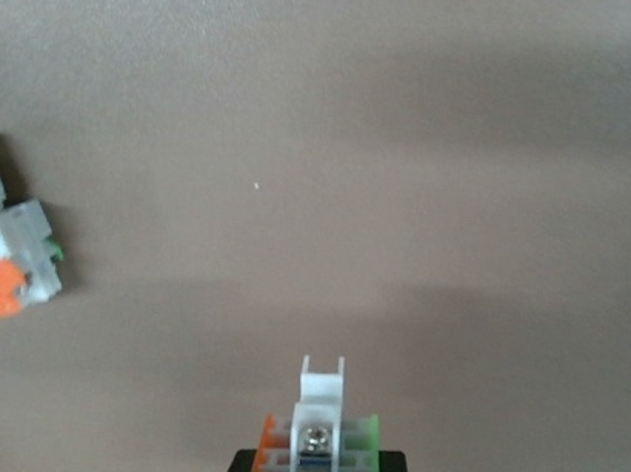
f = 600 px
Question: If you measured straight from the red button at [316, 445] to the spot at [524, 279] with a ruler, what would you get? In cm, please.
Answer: 12.5 cm

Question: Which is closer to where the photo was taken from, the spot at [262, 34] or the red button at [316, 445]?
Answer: the red button at [316, 445]

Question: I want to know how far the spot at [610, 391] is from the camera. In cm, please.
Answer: 23.3 cm

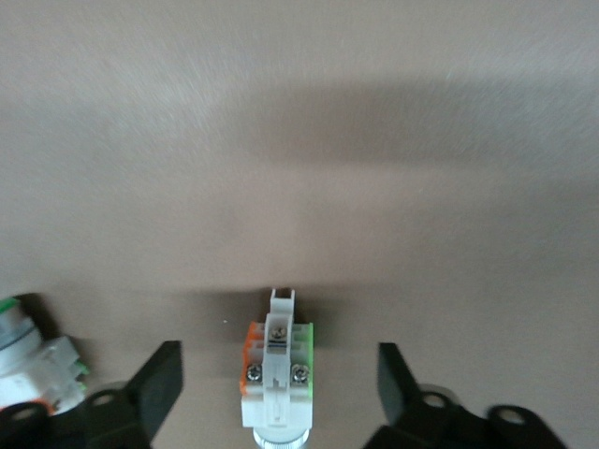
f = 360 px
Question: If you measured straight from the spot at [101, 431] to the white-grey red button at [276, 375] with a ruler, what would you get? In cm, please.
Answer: 7.1 cm

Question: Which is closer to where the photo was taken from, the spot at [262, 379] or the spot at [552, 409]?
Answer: the spot at [262, 379]

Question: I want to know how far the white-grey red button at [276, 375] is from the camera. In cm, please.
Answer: 14.6 cm

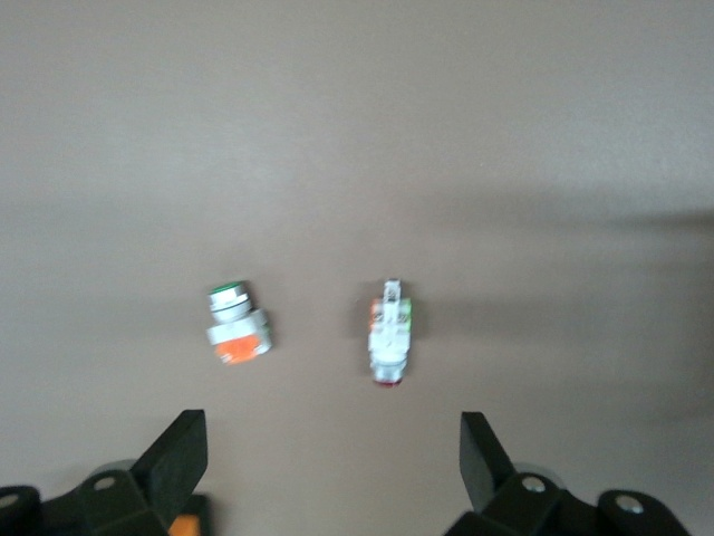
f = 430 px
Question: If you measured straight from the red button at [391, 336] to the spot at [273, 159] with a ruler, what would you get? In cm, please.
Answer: 16.8 cm

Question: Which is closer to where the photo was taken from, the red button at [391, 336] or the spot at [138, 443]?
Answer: the red button at [391, 336]

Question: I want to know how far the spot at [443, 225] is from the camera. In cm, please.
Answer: 34.7 cm

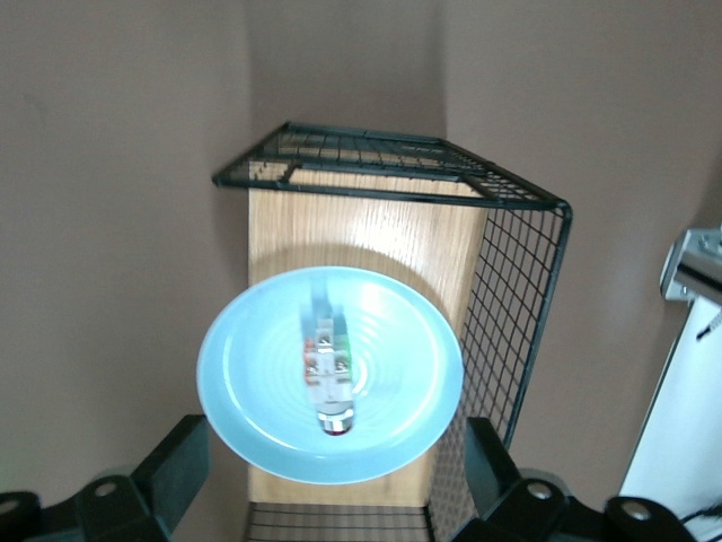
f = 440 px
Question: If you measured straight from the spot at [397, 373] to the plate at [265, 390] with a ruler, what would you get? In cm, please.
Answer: 9.9 cm

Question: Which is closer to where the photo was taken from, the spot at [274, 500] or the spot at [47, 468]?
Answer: the spot at [274, 500]

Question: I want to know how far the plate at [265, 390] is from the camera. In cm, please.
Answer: 32.6 cm

